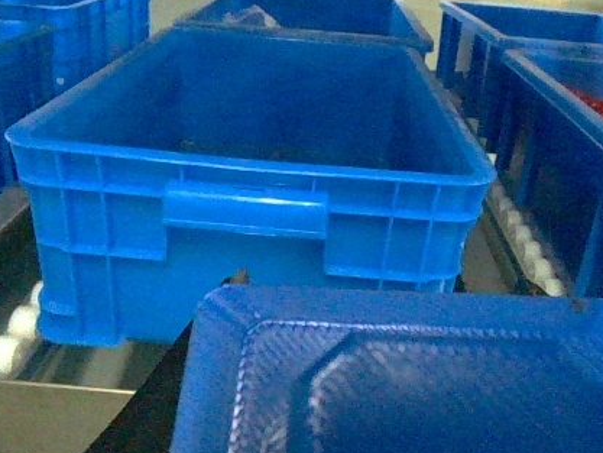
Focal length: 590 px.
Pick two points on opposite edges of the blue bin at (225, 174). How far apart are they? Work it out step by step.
Real size ≈ 31.1 cm
Edge pixels: (32, 210), (466, 130)
Size in the image = √((466 − 32)² + (210 − 130)²) = 441 px
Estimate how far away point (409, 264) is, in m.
0.39
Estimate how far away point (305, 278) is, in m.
0.40
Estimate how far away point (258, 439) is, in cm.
7.1
